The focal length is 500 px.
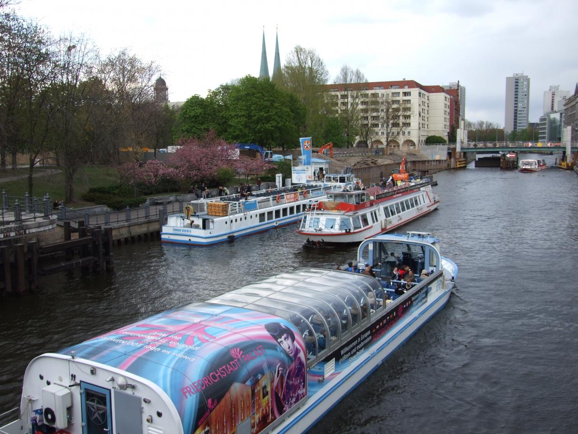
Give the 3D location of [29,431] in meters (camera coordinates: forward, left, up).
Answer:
(9.91, 5.10, -4.21)

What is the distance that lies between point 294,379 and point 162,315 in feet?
11.3

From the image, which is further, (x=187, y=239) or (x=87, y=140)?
(x=87, y=140)

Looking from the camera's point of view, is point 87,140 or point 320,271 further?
point 87,140

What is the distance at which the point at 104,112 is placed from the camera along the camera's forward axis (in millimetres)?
48719

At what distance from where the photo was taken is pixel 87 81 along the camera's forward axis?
48.3 metres

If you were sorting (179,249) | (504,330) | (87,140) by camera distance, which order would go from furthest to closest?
(87,140), (179,249), (504,330)

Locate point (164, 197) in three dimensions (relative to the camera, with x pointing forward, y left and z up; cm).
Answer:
(4972, 1227, 189)

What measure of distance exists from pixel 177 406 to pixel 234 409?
1375mm

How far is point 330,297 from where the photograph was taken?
1405 cm

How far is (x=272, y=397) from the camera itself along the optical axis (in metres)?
10.7

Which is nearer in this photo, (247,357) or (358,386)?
(247,357)

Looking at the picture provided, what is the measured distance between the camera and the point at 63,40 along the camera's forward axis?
142ft

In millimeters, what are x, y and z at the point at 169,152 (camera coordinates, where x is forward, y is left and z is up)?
(74562, 17726, 9581)

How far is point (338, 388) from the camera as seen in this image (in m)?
14.1

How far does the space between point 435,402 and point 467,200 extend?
50996mm

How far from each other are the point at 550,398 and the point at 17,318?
20.8 metres

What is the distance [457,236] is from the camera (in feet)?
131

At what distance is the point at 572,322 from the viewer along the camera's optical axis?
69.7ft

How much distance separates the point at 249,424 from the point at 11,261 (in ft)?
66.8

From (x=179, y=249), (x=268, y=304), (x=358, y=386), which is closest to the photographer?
(x=268, y=304)

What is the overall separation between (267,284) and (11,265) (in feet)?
54.6

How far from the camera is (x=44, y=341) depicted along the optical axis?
19.4 metres
